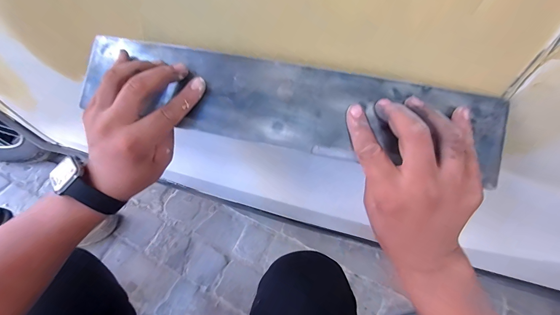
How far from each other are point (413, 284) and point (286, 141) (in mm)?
185

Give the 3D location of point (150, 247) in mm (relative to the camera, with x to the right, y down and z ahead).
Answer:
(-424, 294, 911)

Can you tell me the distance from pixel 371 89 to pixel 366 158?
74 millimetres

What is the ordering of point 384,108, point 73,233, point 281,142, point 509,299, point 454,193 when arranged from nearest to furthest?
point 454,193
point 384,108
point 281,142
point 73,233
point 509,299

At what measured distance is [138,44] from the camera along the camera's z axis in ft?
1.061

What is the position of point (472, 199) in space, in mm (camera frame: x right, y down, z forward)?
(164, 36, 238)

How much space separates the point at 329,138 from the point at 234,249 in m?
0.750

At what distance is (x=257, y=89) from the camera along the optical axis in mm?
296

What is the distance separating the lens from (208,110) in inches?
11.73

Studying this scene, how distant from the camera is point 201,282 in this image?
859 mm

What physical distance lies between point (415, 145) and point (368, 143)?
41 millimetres

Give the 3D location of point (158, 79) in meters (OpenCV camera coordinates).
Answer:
(-0.119, -0.077, 0.274)

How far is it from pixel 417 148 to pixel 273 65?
164 mm

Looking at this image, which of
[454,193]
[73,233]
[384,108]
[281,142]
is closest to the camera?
[454,193]

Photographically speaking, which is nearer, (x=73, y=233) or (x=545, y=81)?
(x=545, y=81)

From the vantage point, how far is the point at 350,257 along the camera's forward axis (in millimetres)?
921

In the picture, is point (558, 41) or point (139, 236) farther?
point (139, 236)

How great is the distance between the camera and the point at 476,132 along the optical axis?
0.875 ft

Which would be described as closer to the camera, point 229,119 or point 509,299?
point 229,119

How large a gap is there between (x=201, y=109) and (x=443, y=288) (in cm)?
29.2

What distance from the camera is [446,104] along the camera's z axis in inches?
10.62

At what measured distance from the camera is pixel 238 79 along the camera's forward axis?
0.300 m

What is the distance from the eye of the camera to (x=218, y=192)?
691 mm
